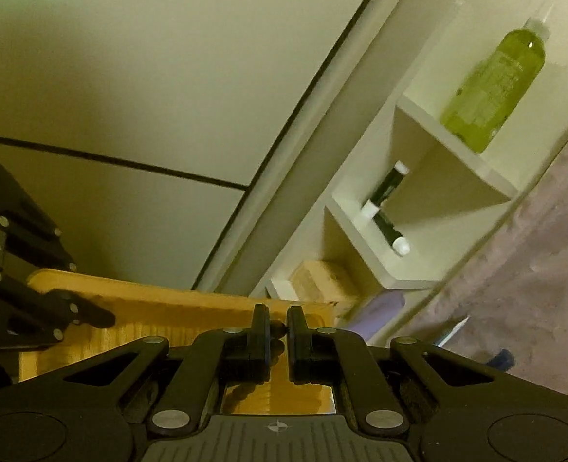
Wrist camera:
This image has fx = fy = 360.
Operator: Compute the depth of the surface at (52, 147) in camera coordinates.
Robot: Approx. 39 centimeters
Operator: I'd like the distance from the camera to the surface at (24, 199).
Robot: Approx. 19 centimeters
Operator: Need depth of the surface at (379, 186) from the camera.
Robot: Approx. 37 centimeters
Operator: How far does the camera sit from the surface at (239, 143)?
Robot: Approx. 51 centimeters
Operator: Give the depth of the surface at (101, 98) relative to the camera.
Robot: Approx. 38 centimeters
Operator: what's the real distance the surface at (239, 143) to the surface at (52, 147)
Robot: Approx. 26 centimeters
